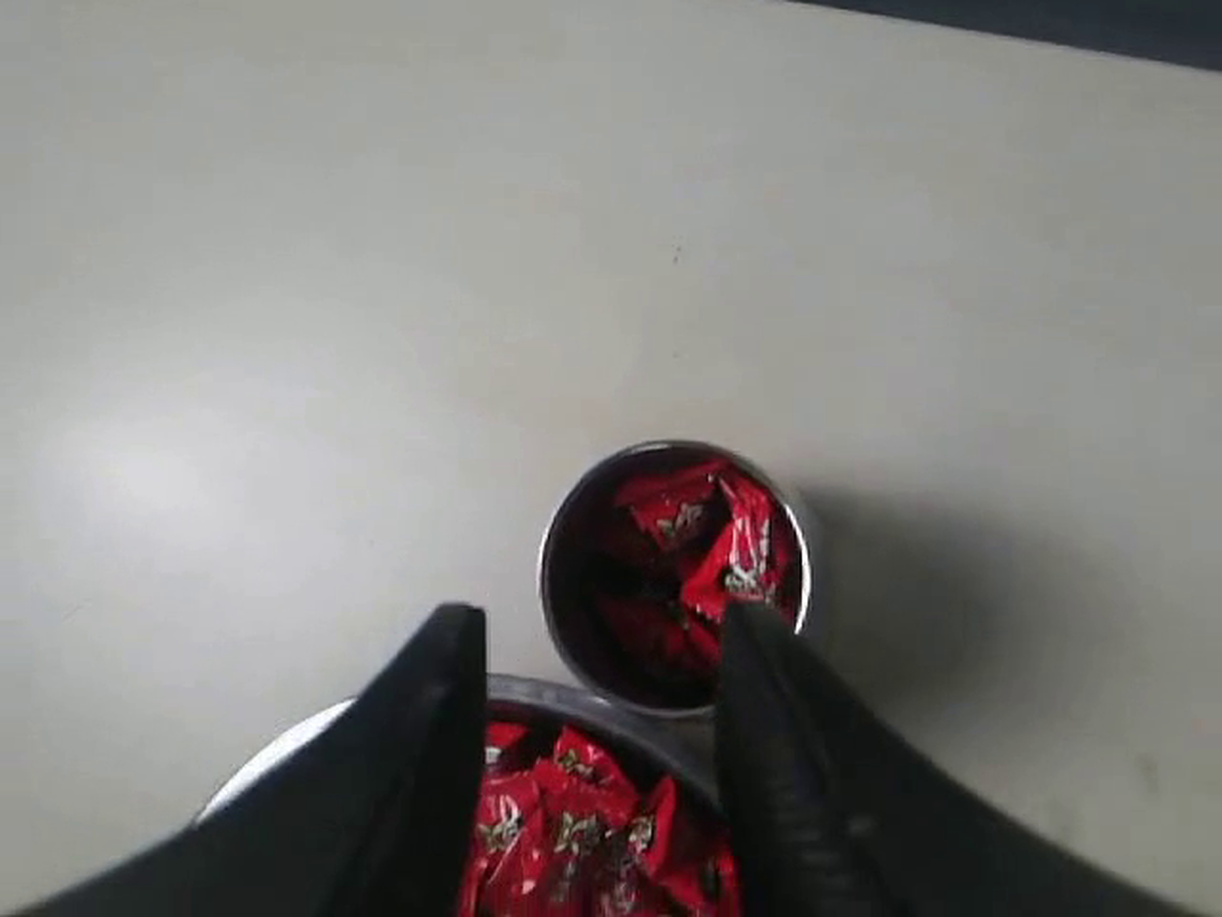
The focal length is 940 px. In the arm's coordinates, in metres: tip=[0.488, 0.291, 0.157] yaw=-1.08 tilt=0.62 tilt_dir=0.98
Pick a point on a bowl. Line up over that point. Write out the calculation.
Bowl: at (587, 648)
Where the gripper would land: (781, 625)
Offset right in the picture ≈ -0.040 m
Offset up in the picture ≈ -0.005 m
Picture right, in the arm's axes = (cos(yaw), sin(yaw)) = (cos(-1.08), sin(-1.08)) = (0.471, -0.882)
Picture up, in the arm's axes = (-sin(yaw), cos(yaw)) = (0.882, 0.471)
Move = offset right * picture right + offset up * picture up = -0.040 * (0.471, -0.882) + (-0.005) * (0.882, 0.471) = (-0.023, 0.033) m
New position = tip + move = (0.488, 0.291) + (-0.023, 0.033) = (0.465, 0.324) m
Distance to move = sqrt((-0.023)^2 + 0.033^2) = 0.040 m
Lined up to begin with (within 0.02 m)? 0.040 >= 0.02, so no
